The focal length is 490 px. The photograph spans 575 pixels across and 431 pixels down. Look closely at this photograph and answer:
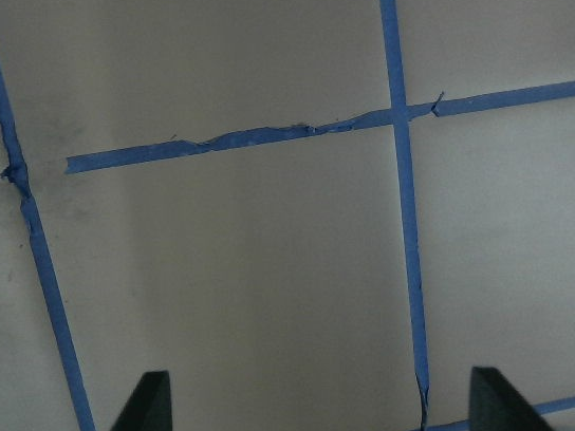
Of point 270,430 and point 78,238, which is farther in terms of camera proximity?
point 270,430

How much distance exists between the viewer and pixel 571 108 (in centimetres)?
32.4

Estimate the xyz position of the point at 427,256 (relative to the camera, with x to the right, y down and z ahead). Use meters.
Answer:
(0.096, 0.028, 0.338)

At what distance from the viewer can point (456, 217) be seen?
13.13 inches

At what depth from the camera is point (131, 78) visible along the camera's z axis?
28.9cm

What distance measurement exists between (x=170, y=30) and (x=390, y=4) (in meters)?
0.13

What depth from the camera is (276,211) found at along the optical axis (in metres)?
0.32

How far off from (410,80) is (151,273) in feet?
0.68

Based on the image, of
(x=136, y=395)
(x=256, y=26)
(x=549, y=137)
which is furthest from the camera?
(x=549, y=137)

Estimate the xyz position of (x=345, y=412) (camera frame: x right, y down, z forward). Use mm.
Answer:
(42, 144, 361)

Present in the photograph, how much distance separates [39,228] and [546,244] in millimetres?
341

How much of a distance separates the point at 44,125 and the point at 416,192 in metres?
0.24

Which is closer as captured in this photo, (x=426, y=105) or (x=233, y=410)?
(x=426, y=105)

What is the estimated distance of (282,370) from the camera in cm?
34.7

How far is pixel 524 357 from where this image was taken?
0.37m

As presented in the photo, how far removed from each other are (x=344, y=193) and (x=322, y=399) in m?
0.15

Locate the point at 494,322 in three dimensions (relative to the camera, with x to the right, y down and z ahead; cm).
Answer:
(15.0, 7.8, 35.7)

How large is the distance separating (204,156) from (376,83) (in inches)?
4.64

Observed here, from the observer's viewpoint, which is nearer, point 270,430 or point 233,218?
point 233,218

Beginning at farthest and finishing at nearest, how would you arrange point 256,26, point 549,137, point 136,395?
point 549,137
point 256,26
point 136,395

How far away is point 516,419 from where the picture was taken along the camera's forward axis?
118 mm

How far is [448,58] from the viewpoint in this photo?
1.007 feet

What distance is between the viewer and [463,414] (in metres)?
0.37
